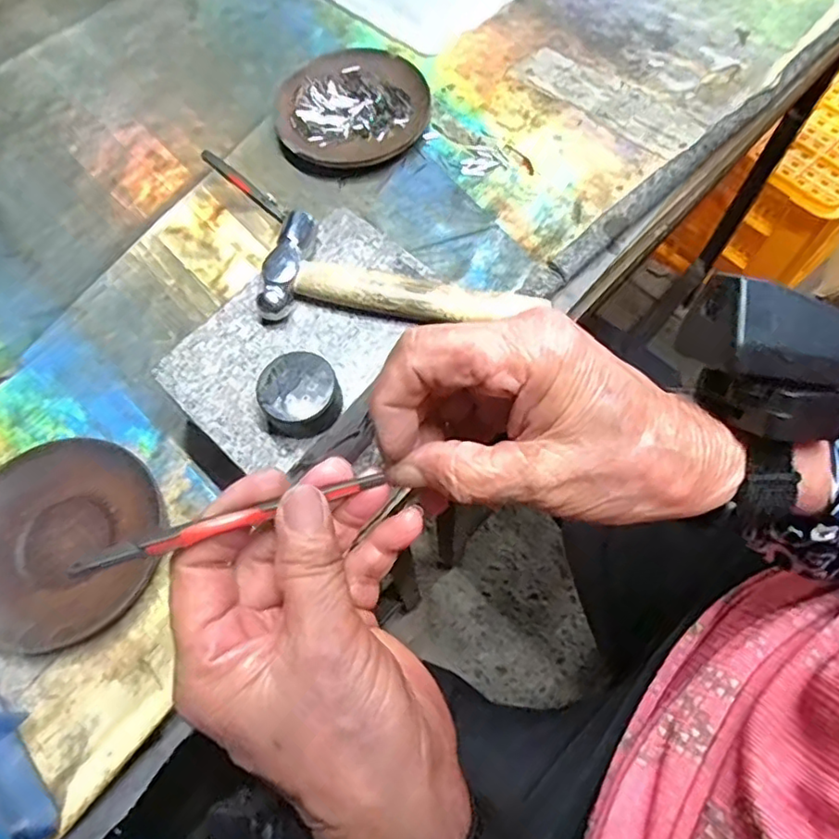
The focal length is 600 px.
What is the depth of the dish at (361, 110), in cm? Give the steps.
Opposite edges: (274, 108), (430, 108)
Physical size parallel to the image plane ≈ 11.9 cm
Size in pixels = 430 - 274 = 156 px
Depth = focal length * physical size / size in pixels = 600 * 11.9 / 156 = 45.8 cm
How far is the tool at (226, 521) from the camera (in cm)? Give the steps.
Opposite edges: (69, 571), (382, 473)
Physical size parallel to the image plane ≈ 10.9 cm
Size in pixels = sqrt((382 - 69)^2 + (571 - 473)^2) = 328 px
Depth = focal length * physical size / size in pixels = 600 * 10.9 / 328 = 19.9 cm
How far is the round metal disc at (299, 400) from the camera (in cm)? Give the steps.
Opposite edges: (299, 351), (299, 439)
Physical size parallel to the image plane ≈ 4.3 cm
Size in pixels = 439 - 351 = 88 px
Depth = focal length * physical size / size in pixels = 600 * 4.3 / 88 = 29.3 cm
